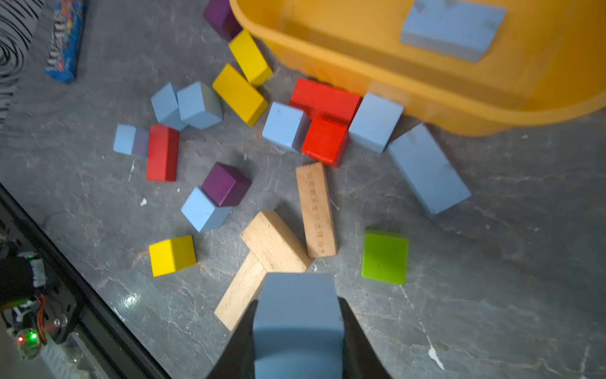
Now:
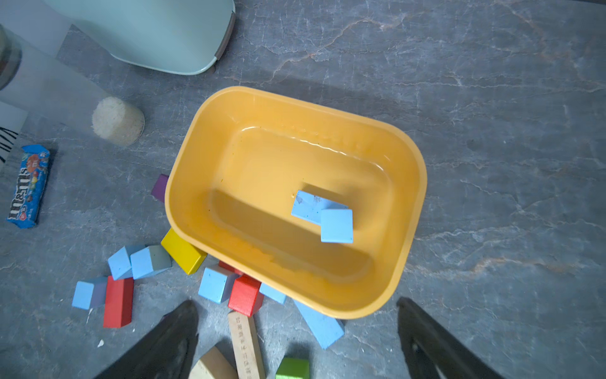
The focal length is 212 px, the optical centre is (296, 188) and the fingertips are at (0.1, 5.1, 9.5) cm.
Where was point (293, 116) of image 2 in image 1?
out of view
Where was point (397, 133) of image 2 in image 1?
out of view
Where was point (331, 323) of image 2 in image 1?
[453, 181]
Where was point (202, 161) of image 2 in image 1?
out of view
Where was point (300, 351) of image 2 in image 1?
[389, 223]
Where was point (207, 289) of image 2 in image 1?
[275, 129]
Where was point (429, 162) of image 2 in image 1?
out of view
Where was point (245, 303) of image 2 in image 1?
[325, 147]
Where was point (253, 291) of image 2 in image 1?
[339, 131]
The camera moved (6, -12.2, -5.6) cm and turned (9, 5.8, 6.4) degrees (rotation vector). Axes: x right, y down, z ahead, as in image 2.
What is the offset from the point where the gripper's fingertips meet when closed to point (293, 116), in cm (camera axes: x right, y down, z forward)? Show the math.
In image 1: out of view, so can't triangulate
Depth by eye ≈ 23.5 cm
Right of the camera ≈ -0.3 cm
Down from the camera ≈ -7.4 cm
Offset = (right, down, depth) - fingertips = (-0.3, -7.4, 23.5) - (0.1, 5.1, 9.5) = (-0.4, -12.5, 14.0) cm
If I closed now, would that point be between the fingertips? no
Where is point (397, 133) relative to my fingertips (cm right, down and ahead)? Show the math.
In image 1: out of view, so can't triangulate
Depth by eye ≈ 18.7 cm
Right of the camera ≈ 8.9 cm
Down from the camera ≈ -4.5 cm
Offset = (right, down, depth) - fingertips = (8.9, -4.5, 18.7) - (0.1, 5.1, 9.5) = (8.8, -9.6, 9.2) cm
If I closed now, would that point be between the fingertips? no
